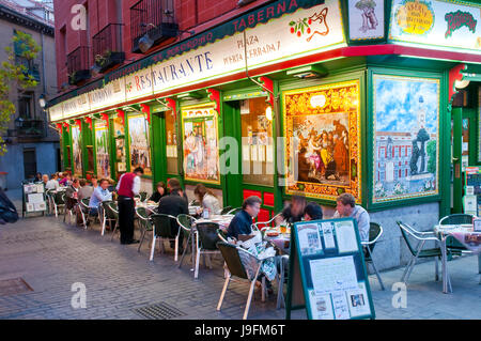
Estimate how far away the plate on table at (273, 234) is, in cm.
628.9
